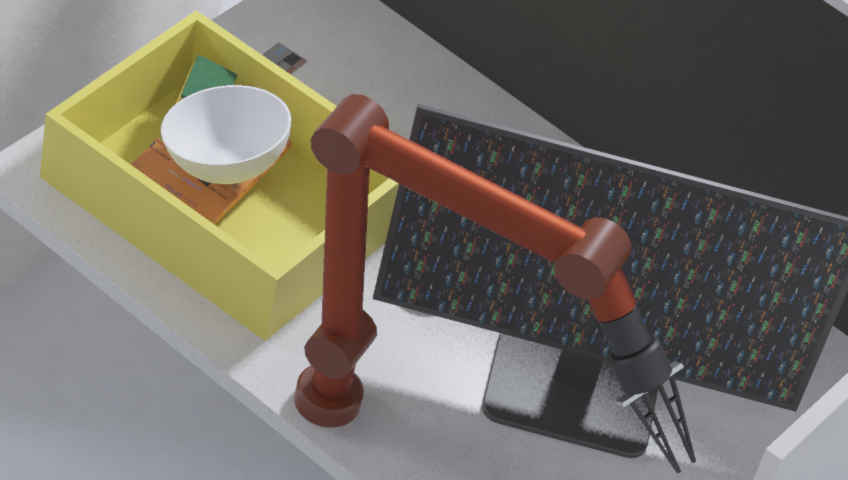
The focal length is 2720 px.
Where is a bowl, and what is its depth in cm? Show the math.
Location: (227, 133)
Endpoints: (162, 134), (288, 134)
Apparent size = 288 - 162 = 126 px
Real size ≈ 16.6 cm
Distance = focal length × real size / apparent size = 2720 × 16.6 / 126 = 358.3 cm
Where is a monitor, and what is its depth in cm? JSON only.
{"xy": [684, 272], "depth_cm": 334.5}
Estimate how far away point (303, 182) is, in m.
3.720
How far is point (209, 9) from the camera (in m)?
4.278
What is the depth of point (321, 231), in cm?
366.4
